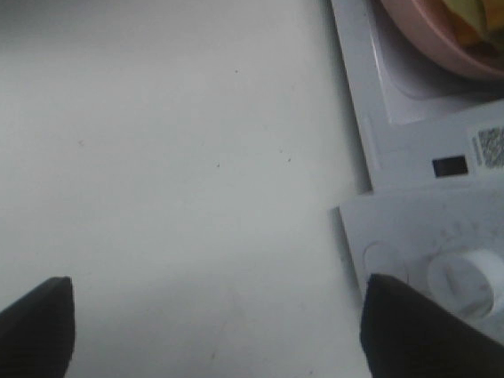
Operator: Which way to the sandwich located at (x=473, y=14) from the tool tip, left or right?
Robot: right
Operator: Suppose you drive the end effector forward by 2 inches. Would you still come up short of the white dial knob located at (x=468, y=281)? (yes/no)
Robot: Yes.
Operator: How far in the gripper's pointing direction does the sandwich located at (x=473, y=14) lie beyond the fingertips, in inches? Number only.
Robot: 9.2
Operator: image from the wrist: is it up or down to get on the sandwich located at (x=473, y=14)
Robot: up
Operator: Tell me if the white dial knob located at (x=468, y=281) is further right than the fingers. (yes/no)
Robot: Yes.
